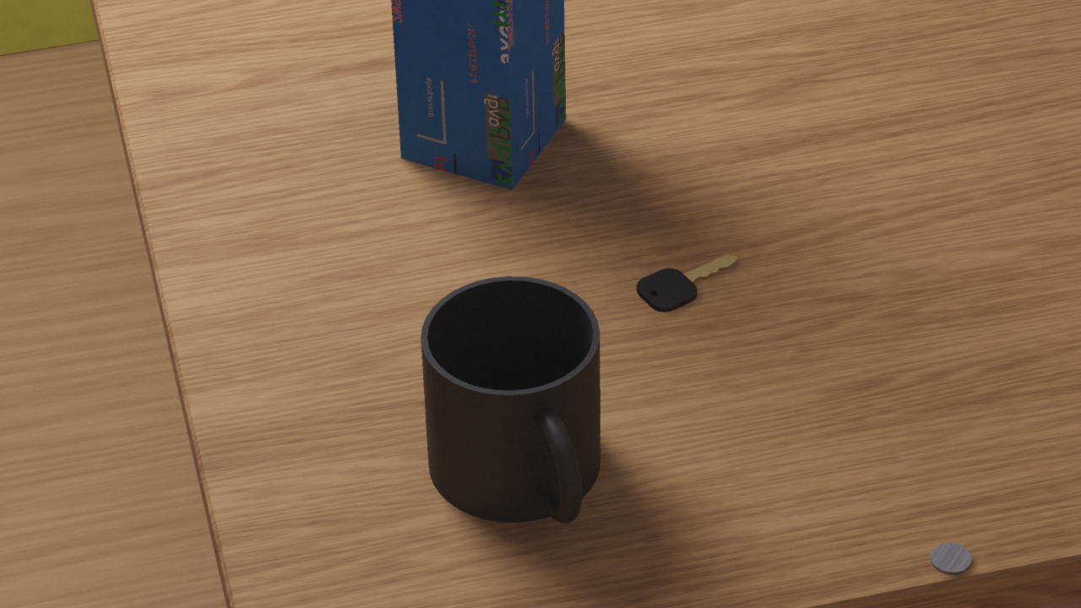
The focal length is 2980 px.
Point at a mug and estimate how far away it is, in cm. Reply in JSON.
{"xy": [513, 431], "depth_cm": 133.6}
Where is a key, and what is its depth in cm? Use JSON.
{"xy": [678, 285], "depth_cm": 149.4}
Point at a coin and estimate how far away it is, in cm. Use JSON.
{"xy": [951, 559], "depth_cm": 134.8}
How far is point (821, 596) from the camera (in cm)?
133.5
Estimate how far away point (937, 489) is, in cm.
138.5
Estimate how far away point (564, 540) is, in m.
1.365
